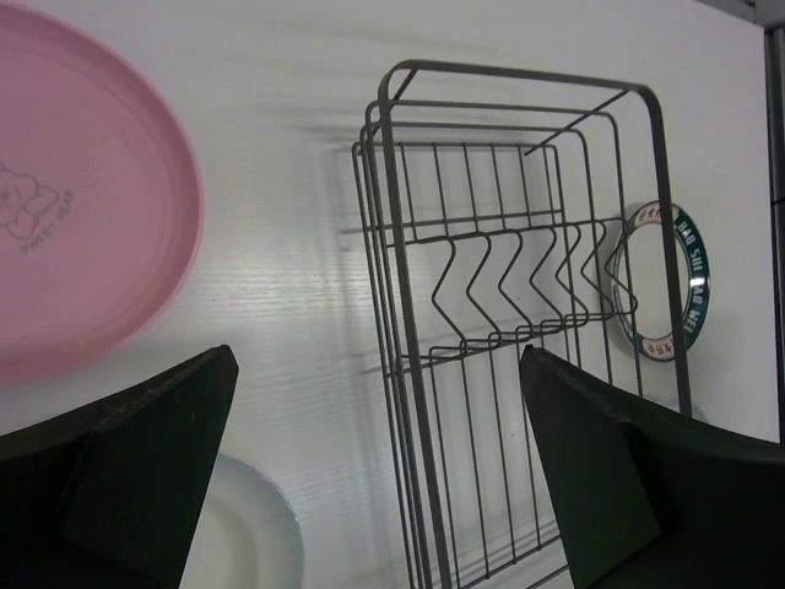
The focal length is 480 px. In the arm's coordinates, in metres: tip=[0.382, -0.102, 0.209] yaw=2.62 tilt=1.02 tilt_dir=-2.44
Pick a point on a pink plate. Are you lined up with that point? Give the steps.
Pink plate: at (102, 189)
Going straight down, the gripper lands at: (241, 338)
Gap right in the image ~ -0.084 m
Gap up in the image ~ 0.090 m
Image right, in the arm's axes = (cos(yaw), sin(yaw)) = (cos(2.62), sin(2.62)) = (-0.867, 0.498)
Image up, in the arm's axes = (-sin(yaw), cos(yaw)) = (-0.498, -0.867)
Move = gap right * image right + gap up * image up = -0.084 * (-0.867, 0.498) + 0.090 * (-0.498, -0.867) = (0.028, -0.120) m
Target = tip + move = (0.382, -0.102) + (0.028, -0.120) = (0.410, -0.222) m
Length of the move = sqrt(0.028**2 + (-0.120)**2) = 0.123 m
Lined up (within 0.02 m)? 0.123 >= 0.02, so no
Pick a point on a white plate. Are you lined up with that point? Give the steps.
White plate: at (247, 546)
Going straight down, the gripper lands at: (241, 338)
Gap right in the image ~ 0.004 m
Gap up in the image ~ -0.138 m
Image right, in the arm's axes = (cos(yaw), sin(yaw)) = (cos(2.62), sin(2.62)) = (-0.867, 0.498)
Image up, in the arm's axes = (-sin(yaw), cos(yaw)) = (-0.498, -0.867)
Move = gap right * image right + gap up * image up = 0.004 * (-0.867, 0.498) + (-0.138) * (-0.498, -0.867) = (0.065, 0.122) m
Target = tip + move = (0.382, -0.102) + (0.065, 0.122) = (0.447, 0.020) m
Length of the move = sqrt(0.065**2 + 0.122**2) = 0.138 m
Lined up (within 0.02 m)? 0.138 >= 0.02, so no
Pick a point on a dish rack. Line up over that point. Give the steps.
Dish rack: at (494, 201)
Going straight down, the gripper lands at: (241, 338)
Gap right in the image ~ 0.218 m
Gap up in the image ~ 0.118 m
Image right, in the arm's axes = (cos(yaw), sin(yaw)) = (cos(2.62), sin(2.62)) = (-0.867, 0.498)
Image up, in the arm's axes = (-sin(yaw), cos(yaw)) = (-0.498, -0.867)
Move = gap right * image right + gap up * image up = 0.218 * (-0.867, 0.498) + 0.118 * (-0.498, -0.867) = (-0.248, 0.006) m
Target = tip + move = (0.382, -0.102) + (-0.248, 0.006) = (0.134, -0.096) m
Length of the move = sqrt((-0.248)**2 + 0.006**2) = 0.248 m
Already lined up (within 0.02 m)? 0.248 >= 0.02, so no
